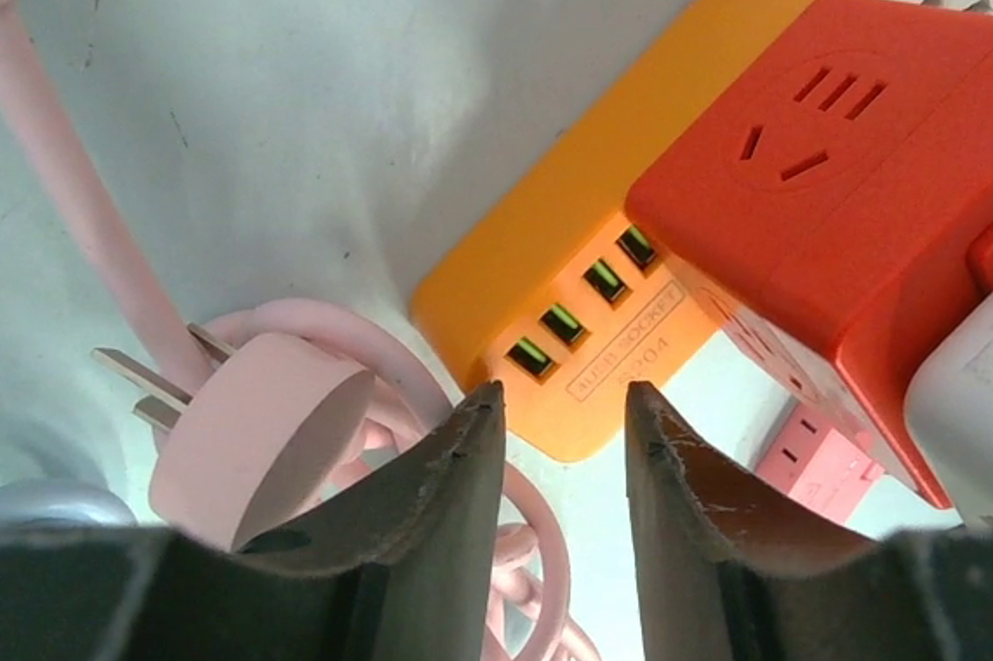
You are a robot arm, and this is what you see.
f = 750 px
After a horizontal flip of the picture, would the orange power strip located at column 557, row 312 sit further to the left or right than the red cube adapter located at column 865, row 183?
Answer:
right
If the picture were mirrored top-to-bottom, would the orange power strip located at column 557, row 312 then sit nearer the bottom edge than the red cube adapter located at column 865, row 183?
Answer:
no
A cursor meant for the red cube adapter located at column 865, row 183 was placed on the orange power strip located at column 557, row 312 by mistake. Which direction, as seen in this photo, corrects it: left or right?
Answer:
right
